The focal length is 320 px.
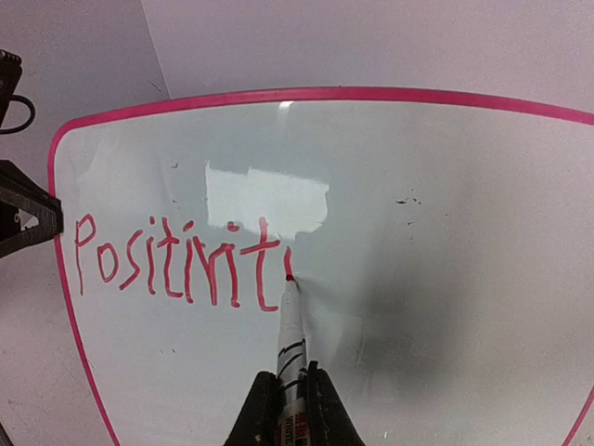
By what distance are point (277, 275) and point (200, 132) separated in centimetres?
7.3

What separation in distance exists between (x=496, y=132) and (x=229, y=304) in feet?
0.476

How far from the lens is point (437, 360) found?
0.136 meters

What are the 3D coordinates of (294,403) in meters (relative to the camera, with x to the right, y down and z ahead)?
(0.001, 0.048, 0.076)

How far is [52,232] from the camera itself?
0.511ft

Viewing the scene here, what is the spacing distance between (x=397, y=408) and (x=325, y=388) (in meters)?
0.095

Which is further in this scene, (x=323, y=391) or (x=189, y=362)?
(x=189, y=362)

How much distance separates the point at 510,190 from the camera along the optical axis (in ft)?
0.387

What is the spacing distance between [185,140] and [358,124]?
77mm

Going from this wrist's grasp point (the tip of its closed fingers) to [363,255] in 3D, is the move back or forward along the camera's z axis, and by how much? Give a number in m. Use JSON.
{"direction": "forward", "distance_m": 0.041}

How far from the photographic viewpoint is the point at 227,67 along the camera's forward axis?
661 millimetres

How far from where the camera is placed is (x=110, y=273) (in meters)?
0.158

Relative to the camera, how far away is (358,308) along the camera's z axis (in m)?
0.139

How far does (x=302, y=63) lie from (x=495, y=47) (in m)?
0.354

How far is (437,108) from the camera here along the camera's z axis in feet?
0.386

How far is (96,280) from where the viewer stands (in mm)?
161

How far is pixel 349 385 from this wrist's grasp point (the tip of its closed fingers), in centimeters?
6.7

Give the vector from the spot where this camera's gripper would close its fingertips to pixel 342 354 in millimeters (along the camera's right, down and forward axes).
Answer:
(23, 12, 50)

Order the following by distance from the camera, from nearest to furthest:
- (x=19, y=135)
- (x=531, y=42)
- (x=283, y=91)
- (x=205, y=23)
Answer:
(x=283, y=91) < (x=531, y=42) < (x=19, y=135) < (x=205, y=23)

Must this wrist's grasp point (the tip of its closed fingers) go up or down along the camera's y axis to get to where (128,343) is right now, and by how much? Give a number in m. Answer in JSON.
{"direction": "down", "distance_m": 0.020}

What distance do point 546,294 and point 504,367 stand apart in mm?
44

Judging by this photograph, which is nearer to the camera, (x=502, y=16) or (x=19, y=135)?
(x=502, y=16)

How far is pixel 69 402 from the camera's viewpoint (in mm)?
266

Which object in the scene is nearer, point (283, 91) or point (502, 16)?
point (283, 91)

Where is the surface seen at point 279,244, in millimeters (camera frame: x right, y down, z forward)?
(-5, 9, 140)

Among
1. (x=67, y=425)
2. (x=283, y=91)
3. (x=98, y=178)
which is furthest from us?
(x=67, y=425)

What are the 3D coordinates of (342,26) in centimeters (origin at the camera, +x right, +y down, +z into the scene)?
(9.0, -34.0, 47.5)
